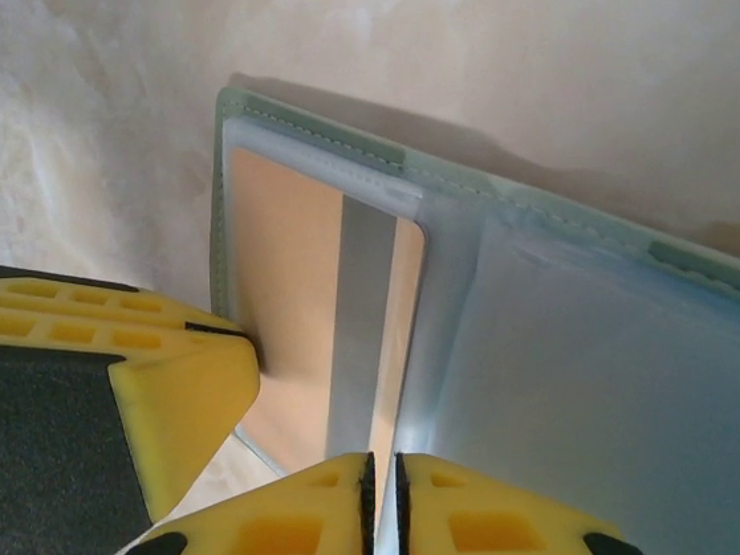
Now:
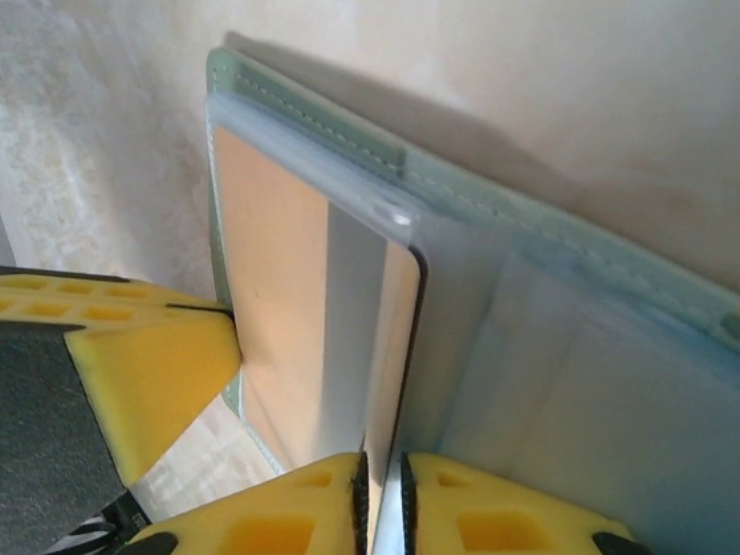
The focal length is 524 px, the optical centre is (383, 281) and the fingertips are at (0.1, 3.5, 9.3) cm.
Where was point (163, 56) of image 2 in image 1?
[180, 75]
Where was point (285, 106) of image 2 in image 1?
[295, 128]
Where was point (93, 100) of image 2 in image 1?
[87, 107]
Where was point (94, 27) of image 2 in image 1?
[99, 38]
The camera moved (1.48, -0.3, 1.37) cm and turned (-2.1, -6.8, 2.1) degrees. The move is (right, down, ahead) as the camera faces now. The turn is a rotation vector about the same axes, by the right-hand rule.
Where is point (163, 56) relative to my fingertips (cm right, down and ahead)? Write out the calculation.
Same point in image 1: (180, 75)
Lens distortion: small
Without the rotation = (180, 75) rotated by (2.1, 6.8, -2.1) degrees = (239, 67)
Disparity in x = 239 − 163 = 76 px
Pixels from centre = 239 − 383 = -144 px
Depth = (focal length × move right − pixels from centre × move ahead) / disparity = (524 × 1.48 − (-144) × 1.37) / 76 = (775.52 − (-197.28)) / 76 = 972.8 / 76 = 12.8 cm
Right of the camera = (x − centre x) × depth / focal length = (163 − 383) × 12.8 / 524 = -5.4 cm
Down from the camera = (y − centre y) × depth / focal length = (56 − 281) × 12.8 / 524 = -5.5 cm
From the fingertips = (right, down, depth) − fingertips = (-5.4, -5.5, 12.8) − (0.1, 3.5, 9.3) = (-5.5, -9.0, 3.5) cm
Is that point where the fingertips would close? no
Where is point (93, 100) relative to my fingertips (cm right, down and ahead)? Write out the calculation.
Same point in image 1: (87, 107)
Lens distortion: small
Without the rotation = (87, 107) rotated by (2.1, 6.8, -2.1) degrees = (155, 106)
Disparity in x = 155 − 93 = 62 px
Pixels from centre = 155 − 383 = -228 px
Depth = (focal length × move right − pixels from centre × move ahead) / disparity = (524 × 1.48 − (-228) × 1.37) / 62 = (775.52 − (-312.36)) / 62 = 1087.88 / 62 = 17.5 cm
Right of the camera ≈ -9.8 cm
Down from the camera ≈ -6.2 cm
From the fingertips = (right, down, depth) − fingertips = (-9.8, -6.2, 17.5) − (0.1, 3.5, 9.3) = (-9.9, -9.7, 8.2) cm
Is that point where the fingertips would close? no
